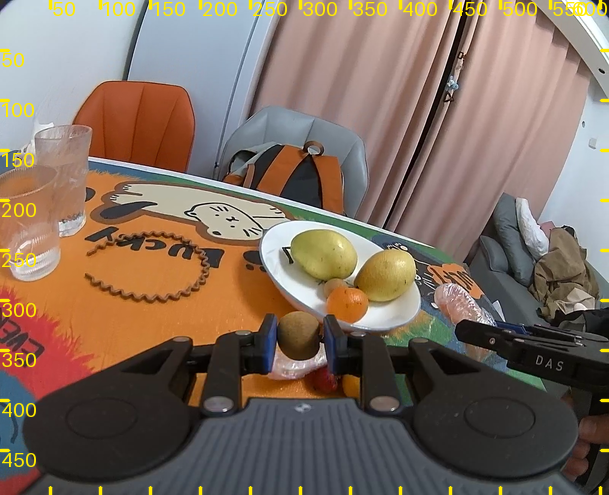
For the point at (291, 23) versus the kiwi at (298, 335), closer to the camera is the kiwi at (298, 335).
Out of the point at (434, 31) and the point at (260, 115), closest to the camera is the point at (260, 115).
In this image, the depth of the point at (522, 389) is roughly 5.0 centimeters.
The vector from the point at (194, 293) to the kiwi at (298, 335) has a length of 17.7 centimeters.
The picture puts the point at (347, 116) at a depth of 143.7 centimeters.
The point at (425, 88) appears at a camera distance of 131.8 centimeters.
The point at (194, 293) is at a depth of 27.3 centimeters.
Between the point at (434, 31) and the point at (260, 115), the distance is 125.4 centimeters.
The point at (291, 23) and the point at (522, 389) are 166.3 centimeters apart.
